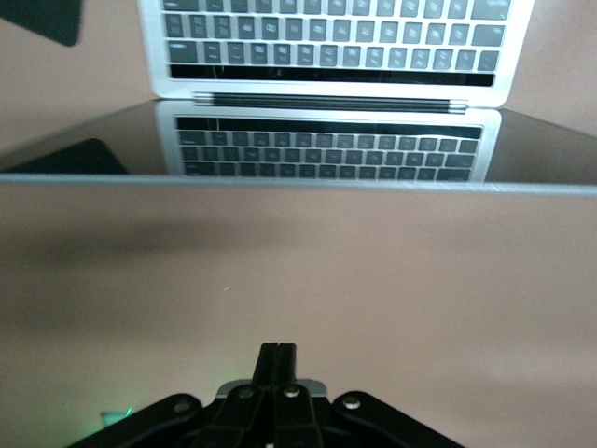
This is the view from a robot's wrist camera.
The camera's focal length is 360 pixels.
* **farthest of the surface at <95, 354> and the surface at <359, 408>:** the surface at <95, 354>
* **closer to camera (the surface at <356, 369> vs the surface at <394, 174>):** the surface at <394, 174>
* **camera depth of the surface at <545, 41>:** 29.2 cm
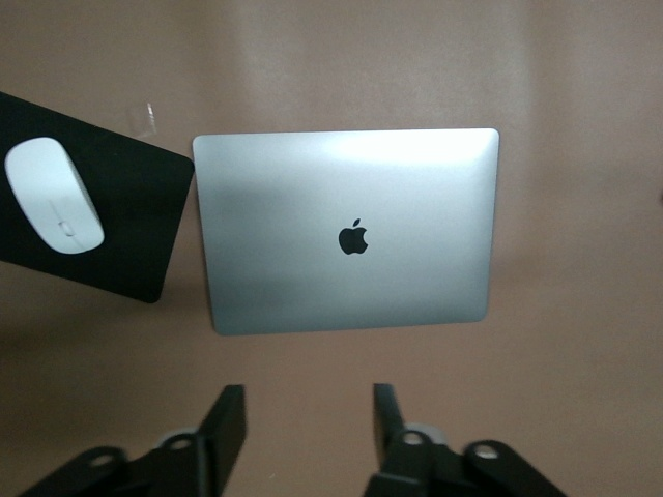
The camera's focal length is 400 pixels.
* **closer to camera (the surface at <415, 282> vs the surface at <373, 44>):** the surface at <373, 44>
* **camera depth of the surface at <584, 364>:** 48.6 cm
